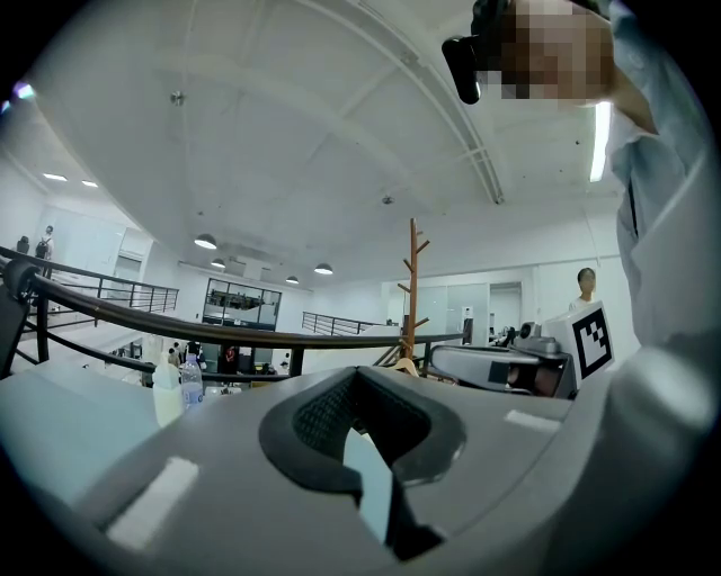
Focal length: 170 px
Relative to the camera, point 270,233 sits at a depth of 4.88 metres.
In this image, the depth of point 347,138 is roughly 2.09 metres.
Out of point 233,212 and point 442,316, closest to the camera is point 233,212.
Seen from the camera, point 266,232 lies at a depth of 4.78 metres.
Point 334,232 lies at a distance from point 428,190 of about 2.77 metres.
